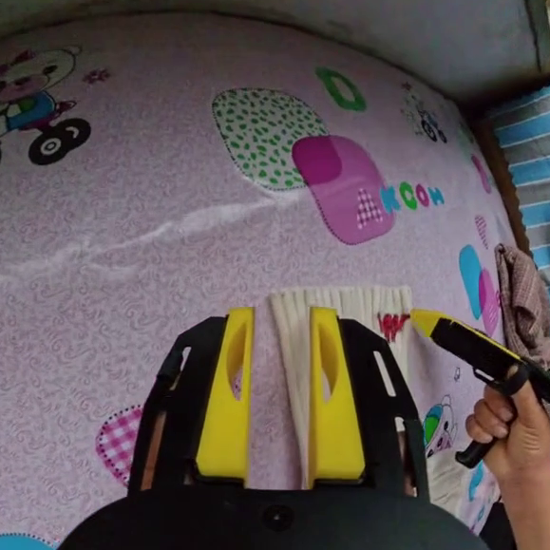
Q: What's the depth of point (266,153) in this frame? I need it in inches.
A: Roughly 8.9 in from the viewpoint.
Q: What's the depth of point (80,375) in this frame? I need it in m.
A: That's 0.121 m.
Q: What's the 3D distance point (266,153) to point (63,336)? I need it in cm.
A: About 20.9 cm.
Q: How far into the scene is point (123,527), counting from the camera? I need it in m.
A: 0.033 m, roughly.
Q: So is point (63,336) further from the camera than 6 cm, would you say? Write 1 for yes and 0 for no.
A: 1
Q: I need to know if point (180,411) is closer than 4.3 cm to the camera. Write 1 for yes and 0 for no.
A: 0
